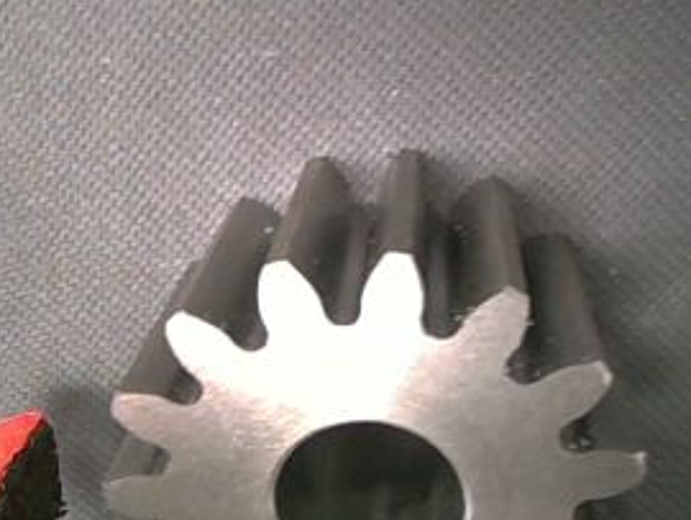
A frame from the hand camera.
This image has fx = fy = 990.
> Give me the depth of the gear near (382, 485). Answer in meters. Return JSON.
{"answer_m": 0.088}
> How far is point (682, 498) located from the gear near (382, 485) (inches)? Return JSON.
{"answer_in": 1.3}
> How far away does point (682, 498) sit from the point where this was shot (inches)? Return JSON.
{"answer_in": 3.9}
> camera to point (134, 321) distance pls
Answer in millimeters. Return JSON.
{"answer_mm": 98}
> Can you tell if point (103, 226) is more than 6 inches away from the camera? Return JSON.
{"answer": false}
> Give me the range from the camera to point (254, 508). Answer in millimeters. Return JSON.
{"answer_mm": 76}
